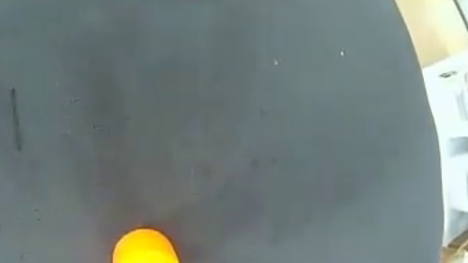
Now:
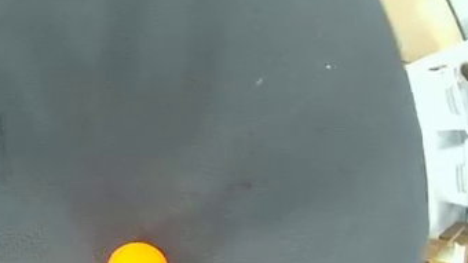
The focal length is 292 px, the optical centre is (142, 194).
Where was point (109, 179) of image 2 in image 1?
[122, 163]
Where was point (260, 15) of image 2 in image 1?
[275, 10]
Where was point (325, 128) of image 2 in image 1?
[338, 123]
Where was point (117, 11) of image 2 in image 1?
[135, 1]
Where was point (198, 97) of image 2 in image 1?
[213, 85]
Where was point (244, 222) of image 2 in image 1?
[256, 212]
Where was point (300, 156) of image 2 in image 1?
[313, 149]
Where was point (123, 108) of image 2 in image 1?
[138, 93]
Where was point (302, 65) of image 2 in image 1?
[316, 60]
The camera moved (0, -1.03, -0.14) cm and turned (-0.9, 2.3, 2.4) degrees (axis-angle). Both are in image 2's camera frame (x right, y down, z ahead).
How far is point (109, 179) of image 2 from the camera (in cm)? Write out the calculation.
Same point in image 1: (122, 163)
Lens distortion: small
Corrected for the turn = (122, 163) rotated by (0.9, -2.3, -2.4) degrees = (109, 159)
Shift in y = 159 - 179 = -20 px
Pixels from centre = 159 - 194 = -35 px
Depth = (focal length × move down - pixels from centre × move ahead) / shift = (292 × (-1.03) - (-35) × (-0.14)) / (-20) = (-300.76 - 4.9) / (-20) = -305.66 / (-20) = 15.3 cm
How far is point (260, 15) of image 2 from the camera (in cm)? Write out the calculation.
Same point in image 1: (275, 10)
Lens distortion: too large to triangulate
Depth ≈ 15.0 cm
